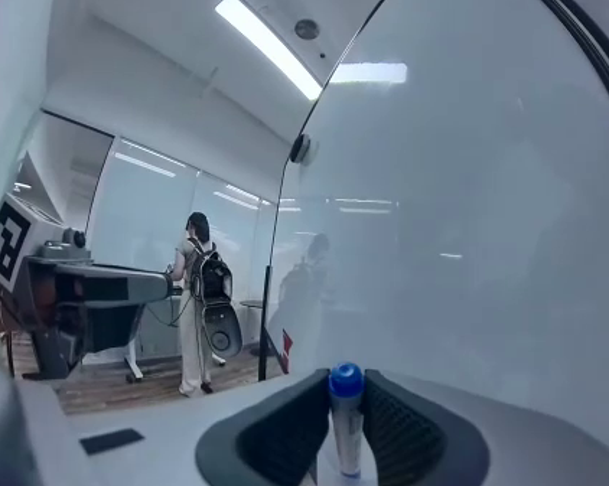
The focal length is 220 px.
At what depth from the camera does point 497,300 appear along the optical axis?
9.7cm

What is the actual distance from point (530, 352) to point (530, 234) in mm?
68

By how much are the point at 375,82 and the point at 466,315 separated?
1.212 ft

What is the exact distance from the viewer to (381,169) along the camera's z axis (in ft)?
0.843

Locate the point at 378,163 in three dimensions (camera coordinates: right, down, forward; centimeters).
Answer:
(9.4, -10.5, 26.6)

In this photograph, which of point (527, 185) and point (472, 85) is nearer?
point (527, 185)

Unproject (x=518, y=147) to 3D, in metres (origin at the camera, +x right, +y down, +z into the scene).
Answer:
(0.131, -0.066, 0.093)

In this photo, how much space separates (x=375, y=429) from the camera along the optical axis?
0.245 ft

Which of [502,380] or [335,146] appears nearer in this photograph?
[502,380]

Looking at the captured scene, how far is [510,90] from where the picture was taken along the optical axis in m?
0.096

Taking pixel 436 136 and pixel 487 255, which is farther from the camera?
pixel 436 136

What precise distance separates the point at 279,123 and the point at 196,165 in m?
1.414

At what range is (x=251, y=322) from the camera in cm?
324.0

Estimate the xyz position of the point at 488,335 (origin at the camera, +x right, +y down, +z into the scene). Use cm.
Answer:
(11.2, 5.6, 9.7)

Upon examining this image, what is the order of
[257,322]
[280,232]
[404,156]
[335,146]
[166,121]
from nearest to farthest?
[404,156] < [335,146] < [280,232] < [166,121] < [257,322]

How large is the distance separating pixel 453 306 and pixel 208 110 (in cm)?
349.0

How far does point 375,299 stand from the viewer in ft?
0.751

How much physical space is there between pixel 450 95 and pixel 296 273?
1.690ft

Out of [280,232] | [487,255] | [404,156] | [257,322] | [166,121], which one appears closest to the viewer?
[487,255]

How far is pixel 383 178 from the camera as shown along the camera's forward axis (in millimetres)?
252

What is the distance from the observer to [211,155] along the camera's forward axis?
2.870 m

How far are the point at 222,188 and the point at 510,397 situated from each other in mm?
3379

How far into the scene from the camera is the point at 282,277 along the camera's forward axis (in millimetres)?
792
